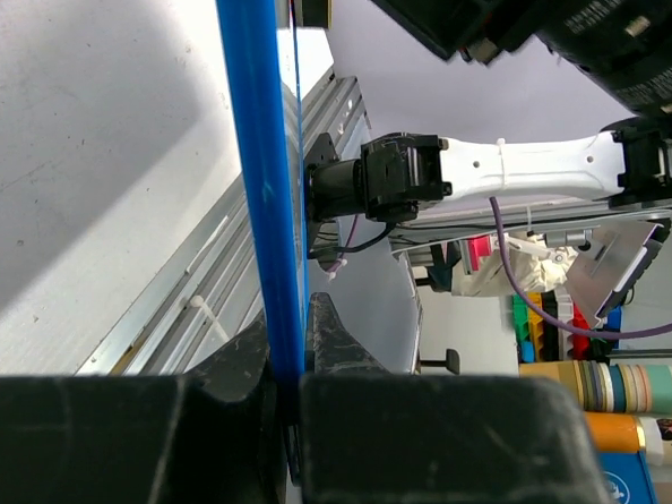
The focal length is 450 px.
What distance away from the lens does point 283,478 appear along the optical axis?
10.0 cm

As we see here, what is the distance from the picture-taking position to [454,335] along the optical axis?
2790 millimetres

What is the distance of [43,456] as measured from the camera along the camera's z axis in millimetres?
30

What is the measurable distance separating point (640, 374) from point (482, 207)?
215.0cm

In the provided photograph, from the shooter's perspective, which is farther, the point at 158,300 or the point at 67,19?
the point at 158,300

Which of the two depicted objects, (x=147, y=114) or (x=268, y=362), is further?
(x=147, y=114)

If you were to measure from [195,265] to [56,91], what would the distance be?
145 mm

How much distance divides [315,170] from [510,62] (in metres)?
0.366

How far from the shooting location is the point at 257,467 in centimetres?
6.3

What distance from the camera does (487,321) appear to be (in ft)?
9.150

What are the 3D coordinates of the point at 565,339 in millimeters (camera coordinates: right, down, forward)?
(1375, 524, 2697)

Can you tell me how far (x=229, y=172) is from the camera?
375mm

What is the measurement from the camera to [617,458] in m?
2.005

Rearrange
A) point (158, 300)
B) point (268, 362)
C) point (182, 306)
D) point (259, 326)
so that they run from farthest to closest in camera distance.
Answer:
1. point (182, 306)
2. point (158, 300)
3. point (259, 326)
4. point (268, 362)

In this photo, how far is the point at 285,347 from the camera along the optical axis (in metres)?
0.079

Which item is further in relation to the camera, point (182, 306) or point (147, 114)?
point (182, 306)

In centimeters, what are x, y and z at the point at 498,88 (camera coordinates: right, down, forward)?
(24.8, -24.9, 68.2)

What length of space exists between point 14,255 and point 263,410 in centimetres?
19.5

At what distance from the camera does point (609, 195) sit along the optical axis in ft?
1.537

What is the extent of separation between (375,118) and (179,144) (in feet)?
1.660

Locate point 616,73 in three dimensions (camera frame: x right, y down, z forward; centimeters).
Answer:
(13.0, -8.3, 20.9)

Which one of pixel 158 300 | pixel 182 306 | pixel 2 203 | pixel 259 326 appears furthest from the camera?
pixel 182 306

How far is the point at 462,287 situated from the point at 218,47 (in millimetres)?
1462
